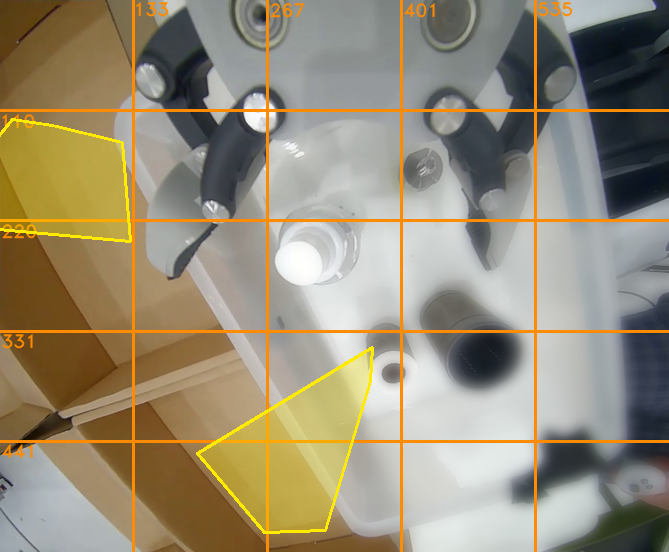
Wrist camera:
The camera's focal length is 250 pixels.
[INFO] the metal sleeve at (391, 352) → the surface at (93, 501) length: 0.533 m
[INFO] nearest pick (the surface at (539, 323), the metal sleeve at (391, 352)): the metal sleeve at (391, 352)
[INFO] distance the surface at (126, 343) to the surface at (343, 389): 0.226 m
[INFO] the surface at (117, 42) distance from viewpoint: 0.166 m
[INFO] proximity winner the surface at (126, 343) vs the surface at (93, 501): the surface at (126, 343)
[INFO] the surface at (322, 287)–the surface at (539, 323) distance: 0.201 m
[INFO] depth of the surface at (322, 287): 0.224 m
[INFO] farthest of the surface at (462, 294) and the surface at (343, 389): the surface at (343, 389)
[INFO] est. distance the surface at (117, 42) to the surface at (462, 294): 0.345 m
